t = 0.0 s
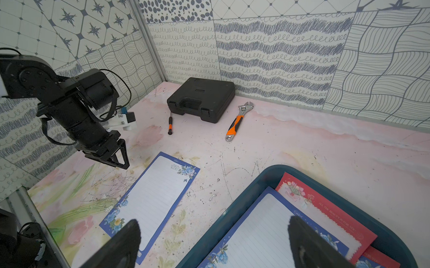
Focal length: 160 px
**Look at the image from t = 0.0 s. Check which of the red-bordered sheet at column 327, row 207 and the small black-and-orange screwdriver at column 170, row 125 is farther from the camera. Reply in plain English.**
The small black-and-orange screwdriver is more distant.

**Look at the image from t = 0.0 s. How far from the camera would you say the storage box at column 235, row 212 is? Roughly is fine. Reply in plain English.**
About 34 cm.

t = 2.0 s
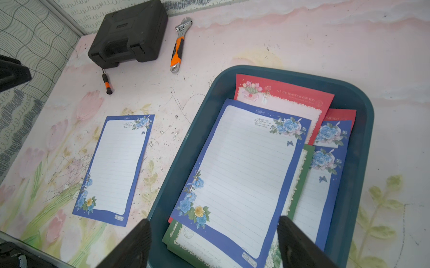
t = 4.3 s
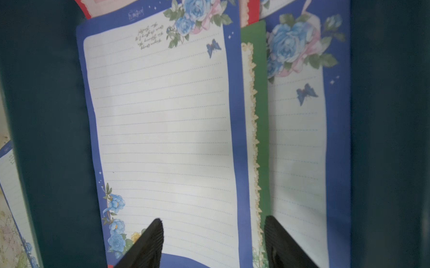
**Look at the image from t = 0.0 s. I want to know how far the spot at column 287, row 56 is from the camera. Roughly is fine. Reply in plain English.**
Around 53 cm.

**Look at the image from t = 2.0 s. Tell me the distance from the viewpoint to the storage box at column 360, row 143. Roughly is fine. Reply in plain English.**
I'd say 22 cm.

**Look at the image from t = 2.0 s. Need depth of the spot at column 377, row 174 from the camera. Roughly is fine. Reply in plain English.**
Around 25 cm.

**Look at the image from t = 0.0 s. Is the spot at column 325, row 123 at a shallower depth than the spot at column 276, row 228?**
no

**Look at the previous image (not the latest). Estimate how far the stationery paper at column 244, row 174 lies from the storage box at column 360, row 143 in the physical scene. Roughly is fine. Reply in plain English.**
Around 17 cm, point to point.

